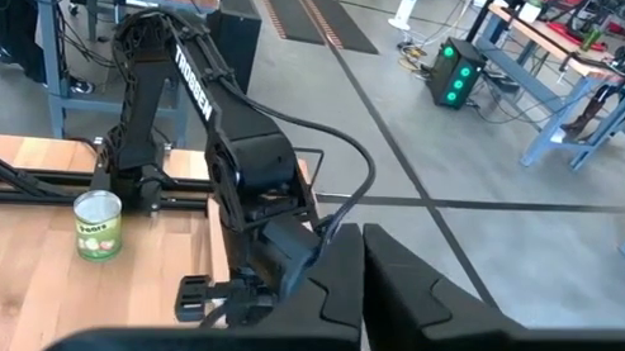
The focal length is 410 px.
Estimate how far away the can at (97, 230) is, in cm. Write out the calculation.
Physical span ≈ 12.0 cm
Edge pixels: (97, 190), (97, 261)
Apparent span = 261 - 190 = 71 px
Depth = focal length · physical span / apparent span = 410 · 12.0 / 71 = 69.3 cm
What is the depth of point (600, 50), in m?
3.227
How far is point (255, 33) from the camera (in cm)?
265.3
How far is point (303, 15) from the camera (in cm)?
475.2
